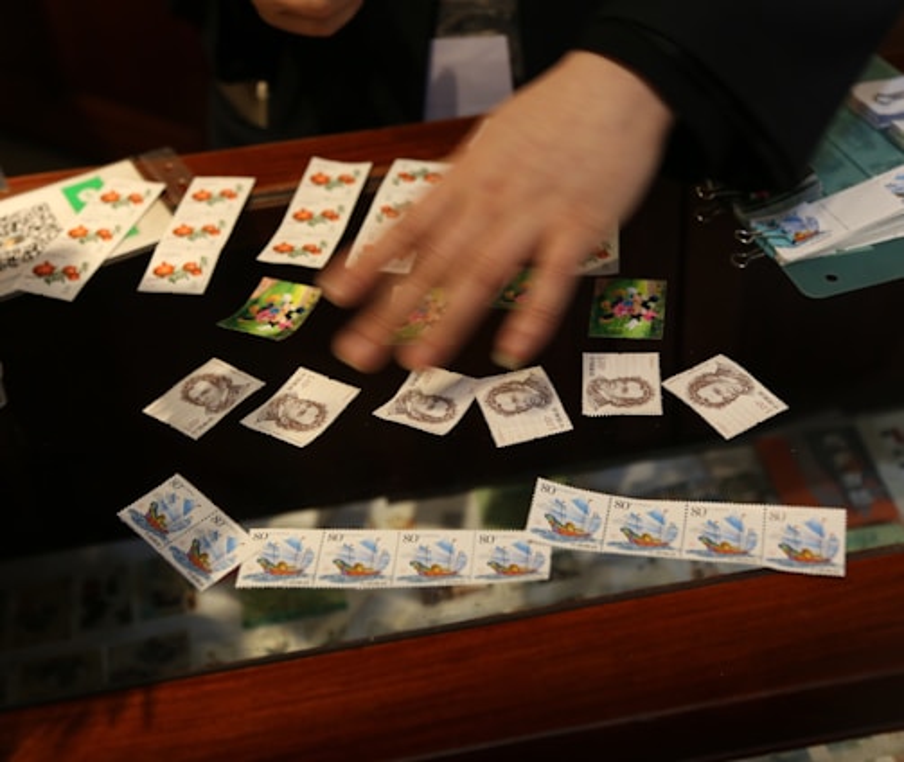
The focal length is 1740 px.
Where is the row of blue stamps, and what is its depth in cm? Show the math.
Position in the image: (692, 529)
Edge pixels: (531, 514), (843, 543)
Size in pixels = sqrt((843 - 531)^2 + (543 - 514)^2) = 313 px
Physical size ≈ 13.8 cm
Distance from the camera = focal length * physical size / size in pixels = 1740 * 13.8 / 313 = 76.7 cm
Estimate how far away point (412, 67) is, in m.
1.060
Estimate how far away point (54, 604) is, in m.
0.768
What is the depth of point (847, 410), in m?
0.815
